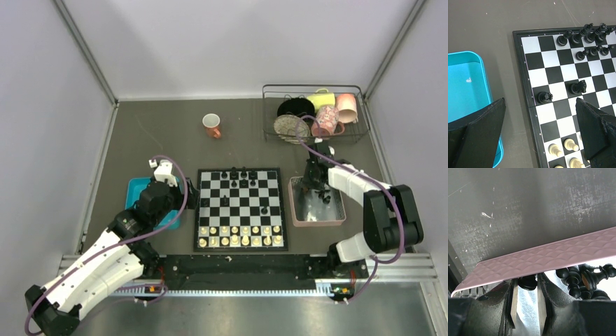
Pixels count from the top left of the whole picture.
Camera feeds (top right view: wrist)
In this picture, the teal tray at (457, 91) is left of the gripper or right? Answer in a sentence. Relative to the gripper, the teal tray at (457, 91) is on the left.
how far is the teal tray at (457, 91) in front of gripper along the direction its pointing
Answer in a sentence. The forward distance from the fingertips along the gripper's pointing direction to the teal tray at (457, 91) is 6.8 cm.
